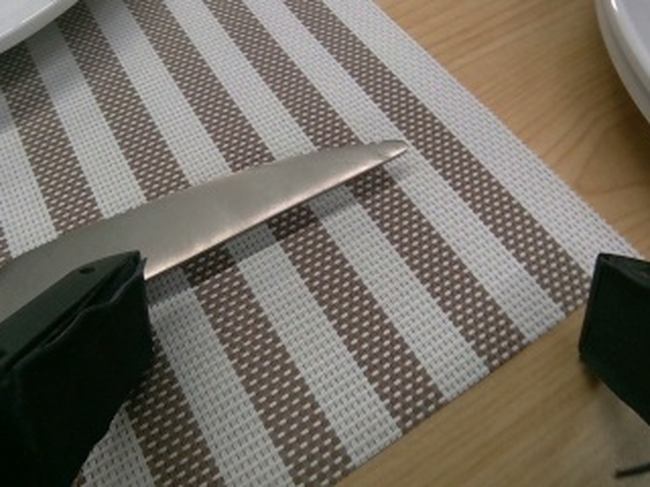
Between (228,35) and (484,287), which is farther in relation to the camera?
(228,35)

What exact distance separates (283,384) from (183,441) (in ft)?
0.073

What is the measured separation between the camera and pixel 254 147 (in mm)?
120

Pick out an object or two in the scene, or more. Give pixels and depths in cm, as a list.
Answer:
- striped placemat (352, 335): 9.6 cm
- table knife (230, 207): 10.2 cm

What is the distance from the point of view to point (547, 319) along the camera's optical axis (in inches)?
3.85

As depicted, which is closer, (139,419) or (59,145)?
(139,419)

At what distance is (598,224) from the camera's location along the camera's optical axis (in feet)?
0.356

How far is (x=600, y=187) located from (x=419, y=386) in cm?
7.2

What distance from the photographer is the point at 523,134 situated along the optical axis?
0.122 metres

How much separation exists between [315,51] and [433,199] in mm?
62

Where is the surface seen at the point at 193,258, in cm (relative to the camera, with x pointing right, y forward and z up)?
(-2.9, 9.9, -0.3)

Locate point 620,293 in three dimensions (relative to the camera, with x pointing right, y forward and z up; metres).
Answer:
(0.050, 0.074, -0.008)

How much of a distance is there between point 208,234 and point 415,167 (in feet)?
0.184

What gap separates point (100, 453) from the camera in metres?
0.086

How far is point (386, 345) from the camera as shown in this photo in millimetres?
95

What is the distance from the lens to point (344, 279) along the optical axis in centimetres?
10.3

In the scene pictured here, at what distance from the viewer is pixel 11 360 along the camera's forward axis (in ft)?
0.173

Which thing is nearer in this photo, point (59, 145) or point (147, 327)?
point (147, 327)
